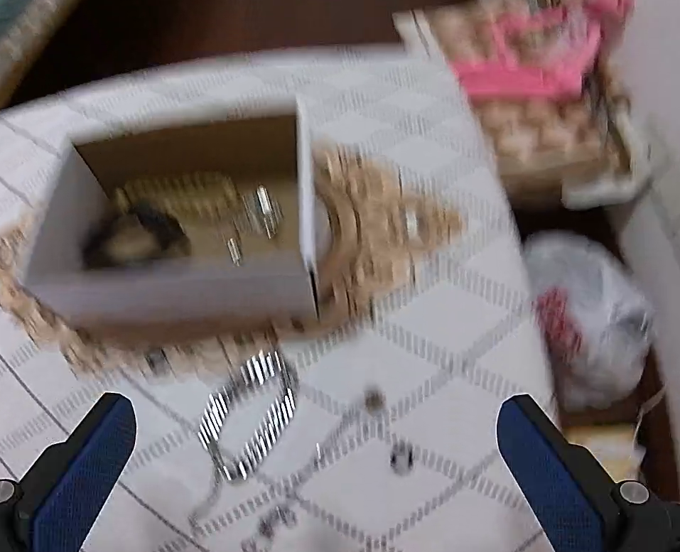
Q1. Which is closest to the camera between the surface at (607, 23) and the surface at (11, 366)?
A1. The surface at (11, 366)

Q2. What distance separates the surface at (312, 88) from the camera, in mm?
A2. Approx. 382 millimetres

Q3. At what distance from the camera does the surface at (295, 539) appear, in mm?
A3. Approx. 214 millimetres

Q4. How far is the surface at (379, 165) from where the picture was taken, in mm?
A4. Approx. 335 millimetres

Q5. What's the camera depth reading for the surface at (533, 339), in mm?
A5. Approx. 266 millimetres

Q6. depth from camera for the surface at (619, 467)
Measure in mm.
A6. Approx. 522 millimetres

